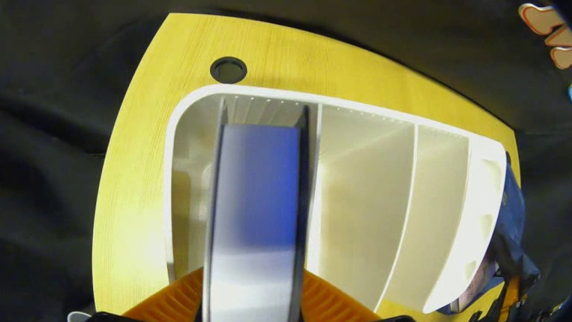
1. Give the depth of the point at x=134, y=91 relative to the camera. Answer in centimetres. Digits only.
25.9
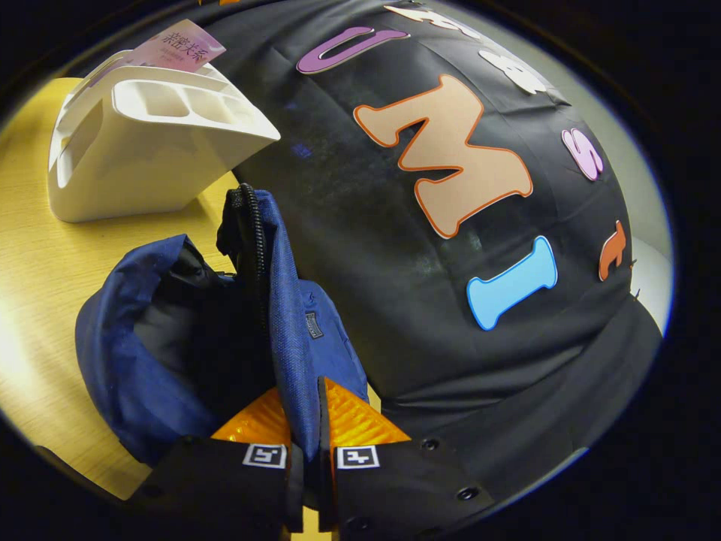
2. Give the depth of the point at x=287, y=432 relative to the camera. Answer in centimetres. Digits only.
6.9
